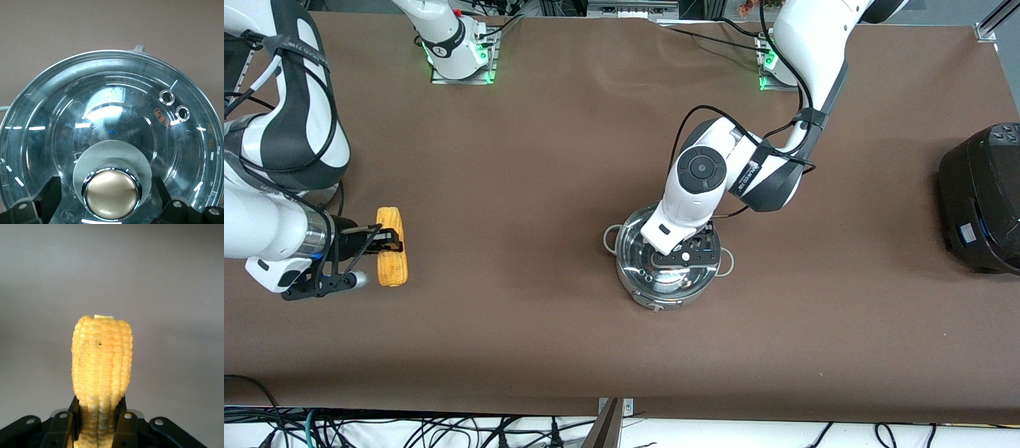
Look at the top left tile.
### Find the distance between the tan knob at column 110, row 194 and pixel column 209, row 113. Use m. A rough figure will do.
0.13 metres

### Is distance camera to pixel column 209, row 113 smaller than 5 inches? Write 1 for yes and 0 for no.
0

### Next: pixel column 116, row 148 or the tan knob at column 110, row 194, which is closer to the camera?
The tan knob at column 110, row 194

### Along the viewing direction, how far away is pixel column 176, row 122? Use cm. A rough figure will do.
20 centimetres

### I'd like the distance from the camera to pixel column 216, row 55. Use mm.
310 millimetres

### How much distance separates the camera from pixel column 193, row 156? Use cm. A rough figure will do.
20 centimetres

